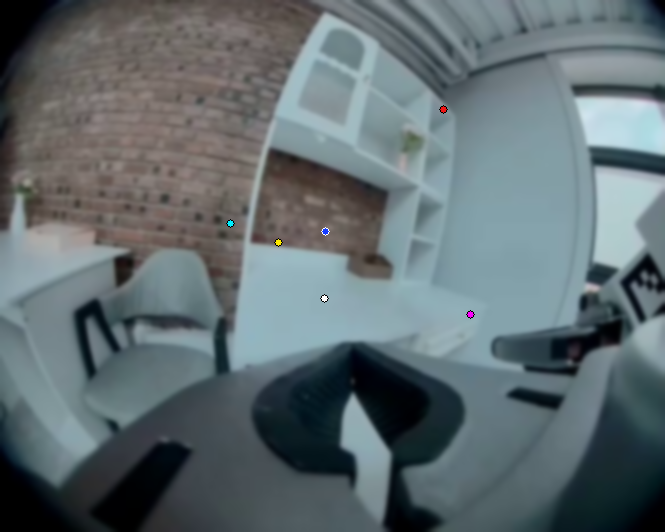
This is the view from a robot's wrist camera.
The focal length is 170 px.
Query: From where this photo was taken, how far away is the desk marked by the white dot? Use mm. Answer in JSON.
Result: {"value_mm": 491}
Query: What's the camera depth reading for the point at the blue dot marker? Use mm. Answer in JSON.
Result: {"value_mm": 946}
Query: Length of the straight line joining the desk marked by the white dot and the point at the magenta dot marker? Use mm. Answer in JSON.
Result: {"value_mm": 597}
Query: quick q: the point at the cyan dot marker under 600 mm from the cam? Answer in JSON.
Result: {"value": false}
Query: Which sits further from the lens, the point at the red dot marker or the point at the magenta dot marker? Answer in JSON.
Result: {"value": "point at the red dot marker"}
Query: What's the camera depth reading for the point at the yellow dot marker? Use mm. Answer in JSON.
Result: {"value_mm": 851}
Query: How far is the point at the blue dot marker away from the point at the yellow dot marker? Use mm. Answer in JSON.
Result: {"value_mm": 260}
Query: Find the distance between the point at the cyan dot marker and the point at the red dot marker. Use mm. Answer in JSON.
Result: {"value_mm": 1435}
